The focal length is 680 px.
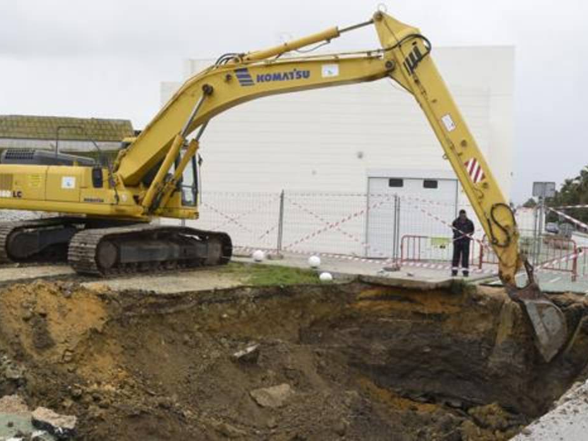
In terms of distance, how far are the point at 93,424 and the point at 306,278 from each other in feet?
23.0

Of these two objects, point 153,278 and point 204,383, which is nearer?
point 204,383

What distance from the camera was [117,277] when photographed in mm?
11120

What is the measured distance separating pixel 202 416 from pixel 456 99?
1395 cm

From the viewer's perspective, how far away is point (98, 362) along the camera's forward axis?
770 cm

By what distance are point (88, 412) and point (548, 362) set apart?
7.45m

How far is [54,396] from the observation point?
5.78 metres

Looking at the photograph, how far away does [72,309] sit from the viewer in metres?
8.18

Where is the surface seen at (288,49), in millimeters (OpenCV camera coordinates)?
(-82, -2758, 10929)

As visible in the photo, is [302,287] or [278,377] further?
[302,287]

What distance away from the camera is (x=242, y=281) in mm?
11367

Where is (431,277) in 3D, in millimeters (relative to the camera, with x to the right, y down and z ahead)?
(2745, 1127, 13528)

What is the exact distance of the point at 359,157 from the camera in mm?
19770

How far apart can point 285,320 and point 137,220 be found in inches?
141

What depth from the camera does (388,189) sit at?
19.6 metres

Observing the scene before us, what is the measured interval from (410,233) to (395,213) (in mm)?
1419

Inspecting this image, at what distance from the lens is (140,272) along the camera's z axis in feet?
38.7

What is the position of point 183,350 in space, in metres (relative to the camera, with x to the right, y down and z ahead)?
(-1.45, 1.71, 8.89)

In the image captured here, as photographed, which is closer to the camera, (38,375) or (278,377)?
(38,375)

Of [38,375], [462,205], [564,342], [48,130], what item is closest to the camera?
[38,375]

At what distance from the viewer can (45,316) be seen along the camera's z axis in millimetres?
7757

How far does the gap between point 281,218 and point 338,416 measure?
9663mm

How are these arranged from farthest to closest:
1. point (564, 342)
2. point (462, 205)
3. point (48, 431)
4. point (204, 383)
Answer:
point (462, 205) > point (564, 342) > point (204, 383) > point (48, 431)
